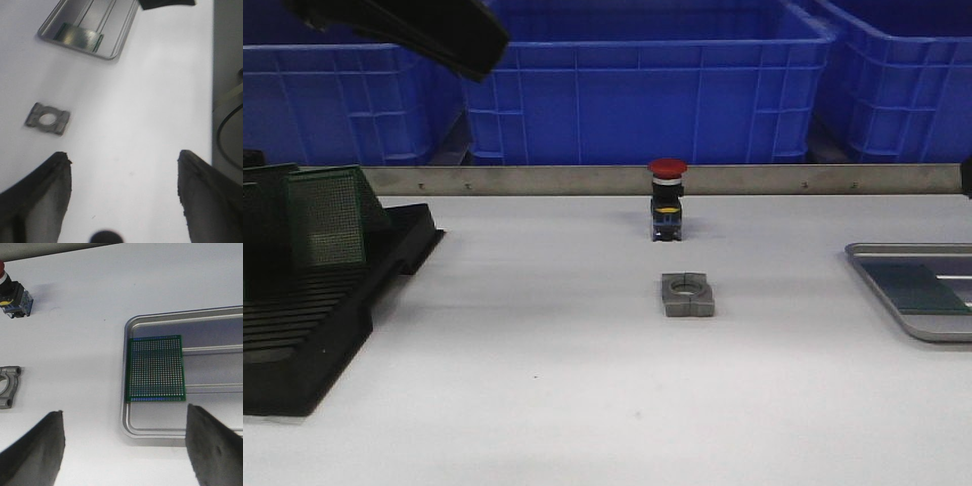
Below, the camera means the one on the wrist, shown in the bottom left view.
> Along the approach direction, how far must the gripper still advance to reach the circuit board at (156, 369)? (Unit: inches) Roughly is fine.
Approximately 6 inches.
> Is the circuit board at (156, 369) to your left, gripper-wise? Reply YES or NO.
NO
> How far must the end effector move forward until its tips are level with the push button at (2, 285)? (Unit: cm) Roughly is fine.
The push button at (2, 285) is 23 centimetres ahead.
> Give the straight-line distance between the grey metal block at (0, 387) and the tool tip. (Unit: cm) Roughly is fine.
About 24 centimetres straight-line.
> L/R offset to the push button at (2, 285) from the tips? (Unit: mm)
It comes to 152 millimetres left.
